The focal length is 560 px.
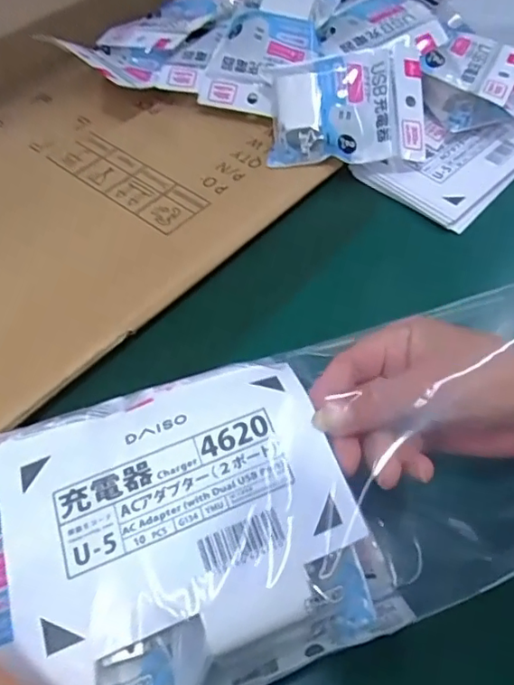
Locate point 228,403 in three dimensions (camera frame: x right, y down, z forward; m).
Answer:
(-0.012, 0.031, 0.280)

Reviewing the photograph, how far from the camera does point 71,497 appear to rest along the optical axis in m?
0.26

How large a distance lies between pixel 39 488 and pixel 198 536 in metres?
0.08

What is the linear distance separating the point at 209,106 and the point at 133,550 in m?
0.40

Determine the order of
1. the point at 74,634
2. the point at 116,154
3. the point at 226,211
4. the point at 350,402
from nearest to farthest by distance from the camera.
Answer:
1. the point at 74,634
2. the point at 350,402
3. the point at 226,211
4. the point at 116,154

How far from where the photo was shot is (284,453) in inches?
10.15

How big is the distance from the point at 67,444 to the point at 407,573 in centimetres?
18.5

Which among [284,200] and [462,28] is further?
[462,28]

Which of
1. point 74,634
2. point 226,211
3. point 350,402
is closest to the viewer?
point 74,634

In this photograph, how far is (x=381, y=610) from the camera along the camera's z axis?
0.894 feet

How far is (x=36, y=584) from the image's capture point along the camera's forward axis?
24.3cm

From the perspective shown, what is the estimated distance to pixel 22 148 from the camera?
516mm

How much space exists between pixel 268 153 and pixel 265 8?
14.9 cm

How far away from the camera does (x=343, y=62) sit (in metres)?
0.47

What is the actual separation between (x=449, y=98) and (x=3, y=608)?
478mm

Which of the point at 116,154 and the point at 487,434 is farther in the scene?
the point at 116,154

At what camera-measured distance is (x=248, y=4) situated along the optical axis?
52.6 centimetres

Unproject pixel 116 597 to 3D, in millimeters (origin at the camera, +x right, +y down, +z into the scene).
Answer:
(-56, 106, 237)

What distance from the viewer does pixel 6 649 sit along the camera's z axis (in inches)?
9.06

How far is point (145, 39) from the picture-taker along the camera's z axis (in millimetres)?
546

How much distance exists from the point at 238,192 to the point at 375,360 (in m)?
0.23

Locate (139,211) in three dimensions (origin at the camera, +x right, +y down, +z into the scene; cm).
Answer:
(-8.6, -10.1, 44.9)
